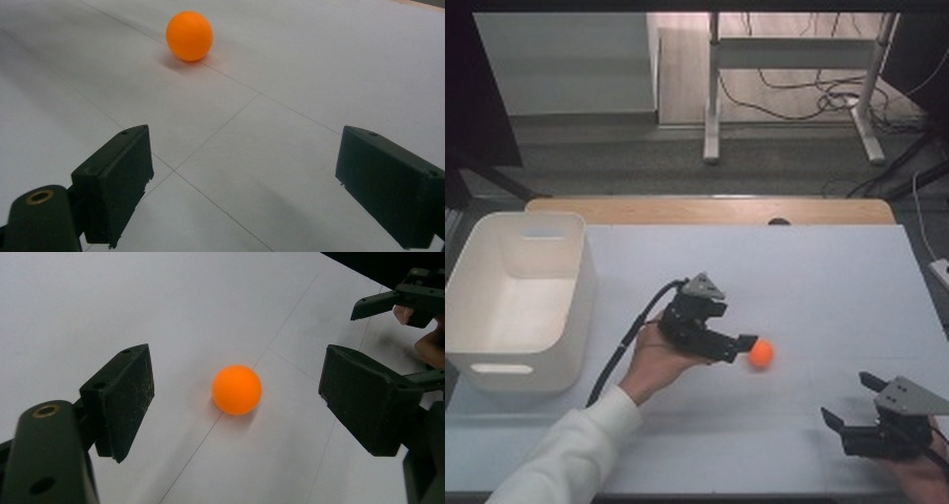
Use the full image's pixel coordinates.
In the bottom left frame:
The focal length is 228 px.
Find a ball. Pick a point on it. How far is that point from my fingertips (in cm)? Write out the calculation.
Where the fingertips would meet: at (232, 368), depth ~ 10.8 cm
Ball: at (236, 389), depth ~ 16.7 cm
Ahead = object depth - fingertip depth = 16.7 - 10.8 = 5.9 cm
Right of the fingertips ~ 0.6 cm
Down from the fingertips ~ 1.3 cm
Total distance = sqrt(ahead**2 + right**2 + down**2) = sqrt(5.9**2 + 0.6**2 + 1.3**2) = 6.1 cm
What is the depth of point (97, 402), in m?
0.069
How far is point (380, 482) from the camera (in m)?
0.194
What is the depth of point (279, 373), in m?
0.229
